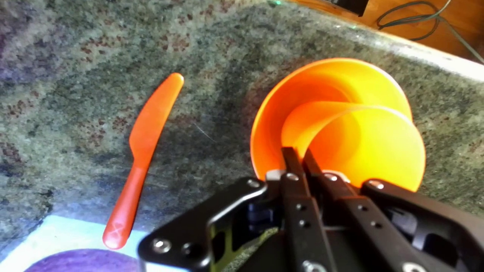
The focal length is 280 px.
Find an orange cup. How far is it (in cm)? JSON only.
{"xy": [378, 147], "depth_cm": 20.5}
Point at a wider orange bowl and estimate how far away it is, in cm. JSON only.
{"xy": [269, 124], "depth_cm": 22.9}
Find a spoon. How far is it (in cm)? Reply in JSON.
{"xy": [145, 151], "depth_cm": 23.7}
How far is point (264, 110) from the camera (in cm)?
19.6
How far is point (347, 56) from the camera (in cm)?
23.1
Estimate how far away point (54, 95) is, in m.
0.22
